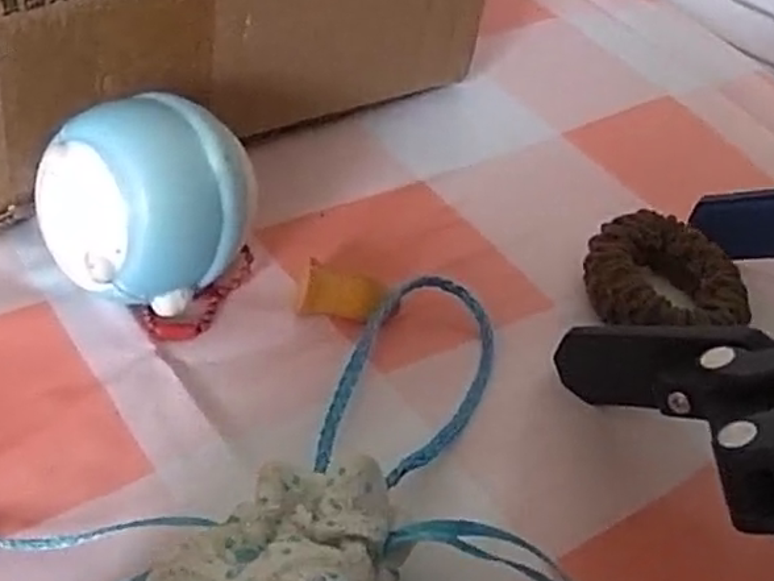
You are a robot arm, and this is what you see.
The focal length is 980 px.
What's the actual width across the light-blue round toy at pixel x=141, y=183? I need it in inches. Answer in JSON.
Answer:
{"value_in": 1.8}
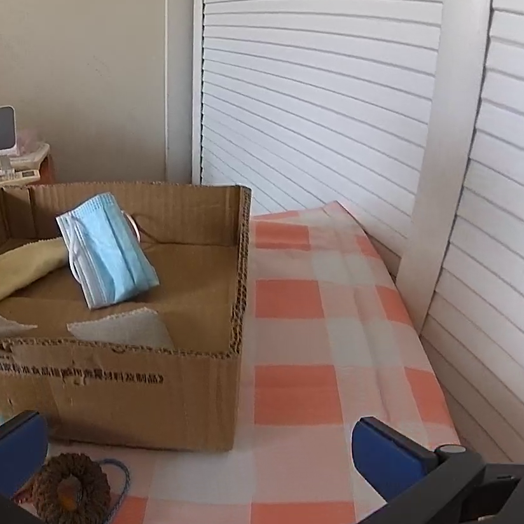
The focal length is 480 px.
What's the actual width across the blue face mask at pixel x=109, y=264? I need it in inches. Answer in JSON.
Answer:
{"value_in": 2.2}
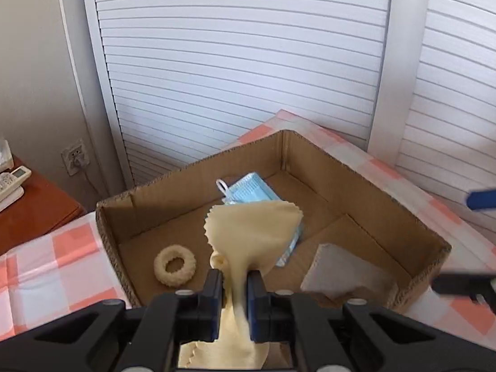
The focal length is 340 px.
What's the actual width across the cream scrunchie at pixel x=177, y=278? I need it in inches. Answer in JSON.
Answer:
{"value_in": 1.7}
